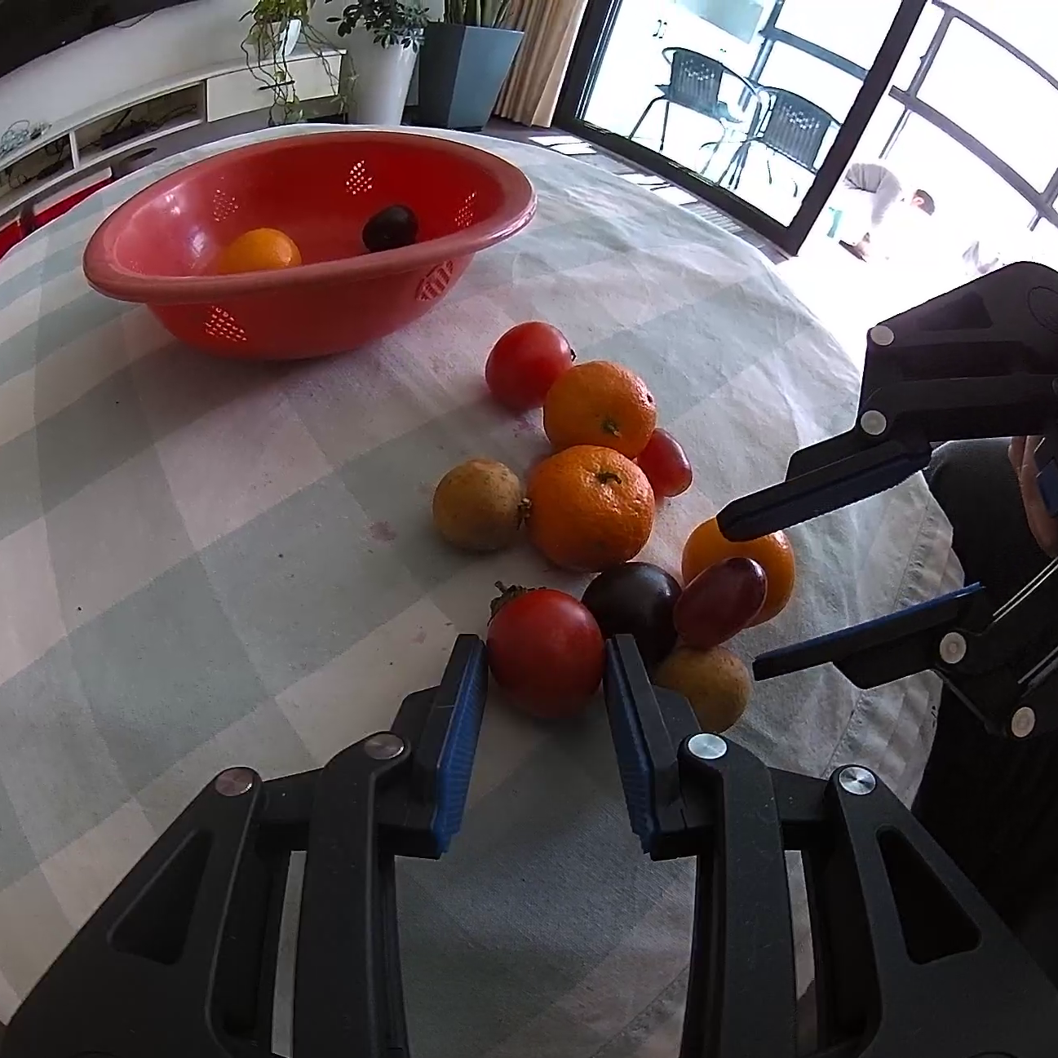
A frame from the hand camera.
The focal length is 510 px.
Were the yellow-brown round fruit at <479, 495> and the large round orange at <592, 502> placed side by side, the wider one would be the large round orange.
In the frame, the large round orange at <592, 502> relative to the red colander bowl at <316, 189> is on the right.
Distance to the camera of the yellow-brown round fruit at <479, 495>, compared with the red colander bowl at <316, 189>: closer.
In image terms, the vertical direction the red colander bowl at <316, 189> must move to reach the yellow-brown round fruit at <479, 495> is down.
The side of the image the red colander bowl at <316, 189> must move toward to reach the yellow-brown round fruit at <479, 495> is the right.
